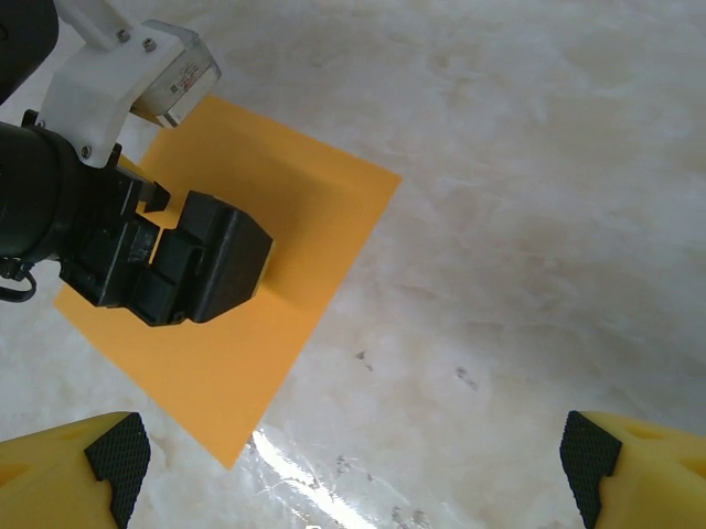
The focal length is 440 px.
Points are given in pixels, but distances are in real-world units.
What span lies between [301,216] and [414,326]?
99 mm

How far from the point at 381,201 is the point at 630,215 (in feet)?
0.420

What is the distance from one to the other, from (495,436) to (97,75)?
0.807ft

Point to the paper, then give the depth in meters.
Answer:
(253, 352), 0.259 meters

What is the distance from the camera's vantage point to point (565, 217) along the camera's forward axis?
8.64 inches

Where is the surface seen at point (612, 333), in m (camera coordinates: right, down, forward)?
(0.121, 0.030, 0.200)

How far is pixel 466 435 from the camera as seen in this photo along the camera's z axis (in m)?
0.210

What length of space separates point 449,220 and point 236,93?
18.8cm

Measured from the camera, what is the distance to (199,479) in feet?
0.823

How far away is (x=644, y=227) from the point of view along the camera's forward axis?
0.206m

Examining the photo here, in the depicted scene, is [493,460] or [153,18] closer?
[493,460]

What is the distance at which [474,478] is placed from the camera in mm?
204

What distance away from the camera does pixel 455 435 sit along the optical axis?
0.695 ft

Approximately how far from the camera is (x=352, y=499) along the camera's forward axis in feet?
0.723

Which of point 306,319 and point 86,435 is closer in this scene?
point 86,435

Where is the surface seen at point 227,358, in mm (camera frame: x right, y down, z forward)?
(-76, 55, 264)

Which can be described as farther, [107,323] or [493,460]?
[107,323]

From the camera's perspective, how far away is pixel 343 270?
9.96 inches
